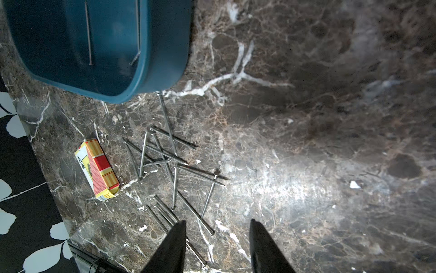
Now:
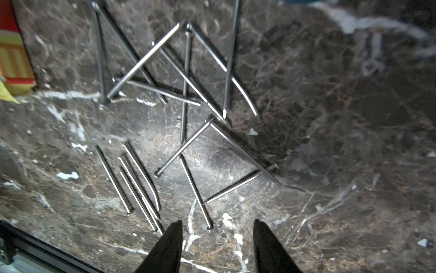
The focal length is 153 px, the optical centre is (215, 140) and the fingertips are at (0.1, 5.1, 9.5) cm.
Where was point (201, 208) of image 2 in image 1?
[202, 222]
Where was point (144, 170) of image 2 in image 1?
[168, 208]
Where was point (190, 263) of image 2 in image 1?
[220, 272]
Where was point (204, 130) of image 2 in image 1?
[179, 172]
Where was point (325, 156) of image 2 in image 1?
[237, 154]
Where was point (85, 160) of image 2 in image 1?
[145, 215]
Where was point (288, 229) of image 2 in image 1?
[255, 216]
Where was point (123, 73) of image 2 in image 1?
[140, 162]
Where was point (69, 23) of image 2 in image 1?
[121, 153]
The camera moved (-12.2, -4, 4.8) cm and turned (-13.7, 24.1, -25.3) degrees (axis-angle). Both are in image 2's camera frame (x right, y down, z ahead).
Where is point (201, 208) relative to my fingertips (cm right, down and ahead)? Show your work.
Match in image 1: (202, 222)
Lens distortion: small
Corrected for the turn = (202, 222) rotated by (13.7, -24.1, 25.3) degrees = (106, 161)
Parallax in x = 106 − 201 = -95 px
Pixels from centre = 106 − 215 = -109 px
Depth = (focal length × move right − pixels from centre × move ahead) ÷ parallax = (153 × (-12.2) − (-109) × 4.8) ÷ (-95) = (-1866.6 − (-523.2)) ÷ (-95) = -1343.4 ÷ (-95) = 14.1 cm
Right of the camera ≈ -1.4 cm
Down from the camera ≈ 5.9 cm
Offset = (right, down, depth) − fingertips = (-1.4, 5.9, 14.1) − (0.1, 5.1, 9.5) = (-1.5, 0.8, 4.6) cm
If I closed now, would that point be between the fingertips? no
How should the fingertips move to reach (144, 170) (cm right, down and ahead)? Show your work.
Match in image 1: (168, 208)
Lens distortion: small
Corrected for the turn = (168, 208) rotated by (13.7, -24.1, 25.3) degrees = (65, 134)
Parallax in x = 65 − 144 = -79 px
Pixels from centre = 65 − 215 = -150 px
Depth = (focal length × move right − pixels from centre × move ahead) ÷ parallax = (153 × (-12.2) − (-150) × 4.8) ÷ (-79) = (-1866.6 − (-720)) ÷ (-79) = -1146.6 ÷ (-79) = 14.5 cm
Right of the camera ≈ -6.9 cm
Down from the camera ≈ 2.7 cm
Offset = (right, down, depth) − fingertips = (-6.9, 2.7, 14.5) − (0.1, 5.1, 9.5) = (-7.0, -2.4, 5.0) cm
If I closed now, would that point be between the fingertips? no
